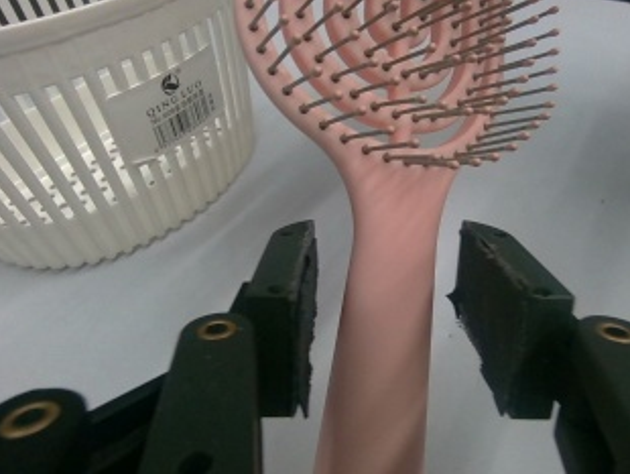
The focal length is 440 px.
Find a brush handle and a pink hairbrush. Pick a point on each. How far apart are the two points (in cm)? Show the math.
Brush handle: pixel (374, 416), depth ≈ 8.1 cm
Pink hairbrush: pixel (383, 62), depth ≈ 9.0 cm
Offset in the image plane ≈ 6.9 cm
Depth offset = 9.0 - 8.1 = 0.9 cm
Distance = √(offset in the image plane² + depth offset²) = √(6.9² + 0.9²) = 7.0 cm
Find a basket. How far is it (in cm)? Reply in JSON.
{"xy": [88, 133], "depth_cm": 15.1}
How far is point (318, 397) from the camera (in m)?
0.156
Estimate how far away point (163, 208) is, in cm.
19.3
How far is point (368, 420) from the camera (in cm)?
8.1
